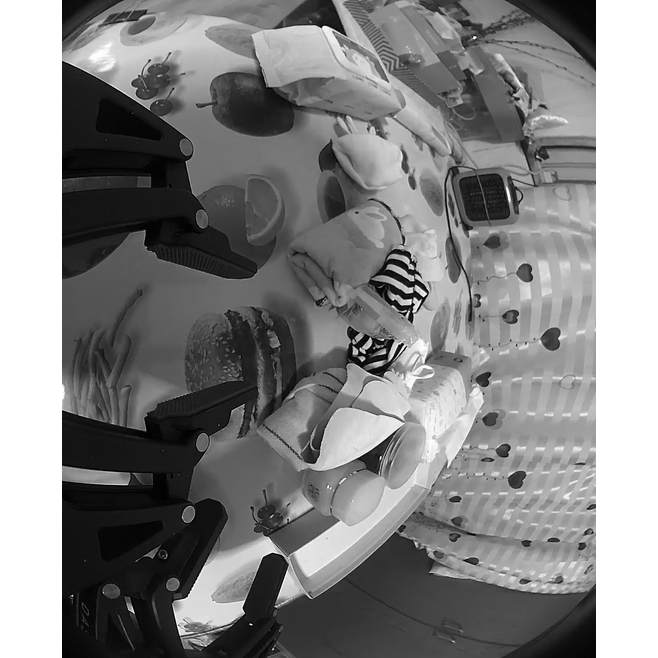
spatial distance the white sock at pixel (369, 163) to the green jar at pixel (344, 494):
277 mm
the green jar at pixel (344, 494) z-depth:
165 mm
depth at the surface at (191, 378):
141 mm
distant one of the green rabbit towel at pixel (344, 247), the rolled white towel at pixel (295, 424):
The green rabbit towel
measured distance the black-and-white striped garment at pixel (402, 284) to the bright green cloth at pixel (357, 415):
105 mm
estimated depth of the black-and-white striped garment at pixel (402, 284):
187 mm
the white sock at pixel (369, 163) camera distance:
187 mm
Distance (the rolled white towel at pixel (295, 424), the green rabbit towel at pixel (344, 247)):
124 mm
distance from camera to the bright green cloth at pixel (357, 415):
147 mm
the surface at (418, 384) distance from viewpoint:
261 mm
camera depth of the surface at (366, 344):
214 mm
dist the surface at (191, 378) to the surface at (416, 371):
197 mm
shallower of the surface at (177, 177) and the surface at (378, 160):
The surface at (177, 177)
